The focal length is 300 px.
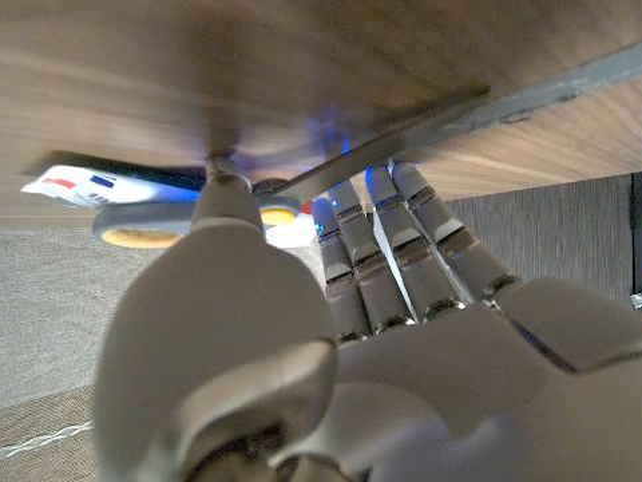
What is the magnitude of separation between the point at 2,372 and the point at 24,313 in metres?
0.070

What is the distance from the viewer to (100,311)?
1.614ft

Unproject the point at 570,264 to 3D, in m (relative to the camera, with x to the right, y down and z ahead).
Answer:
(1.000, 0.085, 1.077)

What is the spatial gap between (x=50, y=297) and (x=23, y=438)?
0.169 meters

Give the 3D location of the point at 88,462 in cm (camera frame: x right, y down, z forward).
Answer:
(-33.0, 29.4, 46.7)

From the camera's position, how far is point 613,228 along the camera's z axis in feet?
3.106

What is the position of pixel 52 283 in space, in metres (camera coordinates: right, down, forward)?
(-0.374, 0.056, 0.469)

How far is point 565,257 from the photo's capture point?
108.5 cm

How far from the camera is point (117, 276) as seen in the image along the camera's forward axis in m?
0.505

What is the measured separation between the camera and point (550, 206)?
1087mm

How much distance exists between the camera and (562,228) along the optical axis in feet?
3.508

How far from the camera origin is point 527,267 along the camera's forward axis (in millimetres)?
1205

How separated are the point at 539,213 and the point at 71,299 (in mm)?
1422

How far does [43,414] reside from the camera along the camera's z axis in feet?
1.478

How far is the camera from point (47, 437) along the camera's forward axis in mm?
450
